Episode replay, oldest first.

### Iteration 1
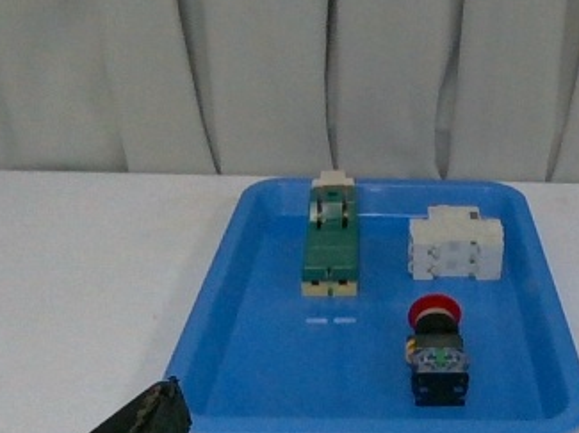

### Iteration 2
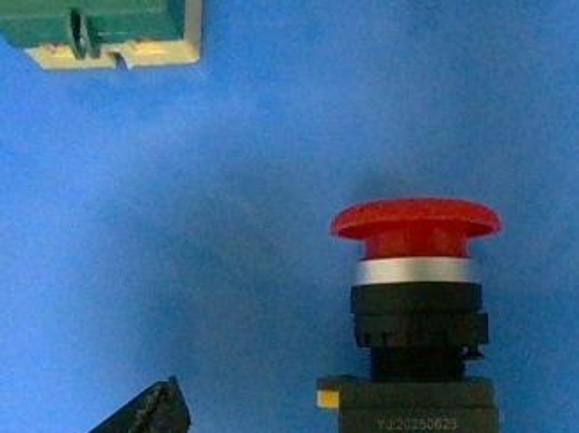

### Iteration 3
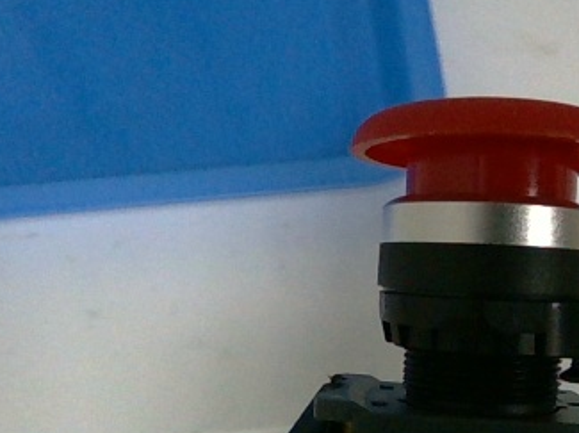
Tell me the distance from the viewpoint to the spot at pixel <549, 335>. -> Roughly 3.1 inches.
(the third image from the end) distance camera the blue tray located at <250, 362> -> It's roughly 19.7 inches from the lens.
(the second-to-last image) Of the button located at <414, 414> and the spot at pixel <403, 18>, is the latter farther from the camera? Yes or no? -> yes
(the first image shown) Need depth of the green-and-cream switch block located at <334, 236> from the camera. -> The depth is 23.3 inches.
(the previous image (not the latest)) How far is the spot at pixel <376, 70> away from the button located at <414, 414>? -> Approximately 3.7 inches.
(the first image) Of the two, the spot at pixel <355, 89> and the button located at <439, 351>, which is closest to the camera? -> That's the button located at <439, 351>.
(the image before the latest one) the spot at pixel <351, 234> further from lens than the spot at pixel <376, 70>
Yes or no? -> no
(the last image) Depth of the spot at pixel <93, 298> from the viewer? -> Estimated at 11.8 inches.
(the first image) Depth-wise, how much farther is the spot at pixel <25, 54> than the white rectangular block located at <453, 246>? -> The spot at pixel <25, 54> is 5.5 inches farther back.
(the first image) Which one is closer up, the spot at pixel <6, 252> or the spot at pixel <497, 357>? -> The nearer one is the spot at pixel <497, 357>.
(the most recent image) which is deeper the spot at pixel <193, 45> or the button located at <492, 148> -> The spot at pixel <193, 45> is deeper.
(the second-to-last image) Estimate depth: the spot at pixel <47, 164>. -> It's 7.9 inches away.
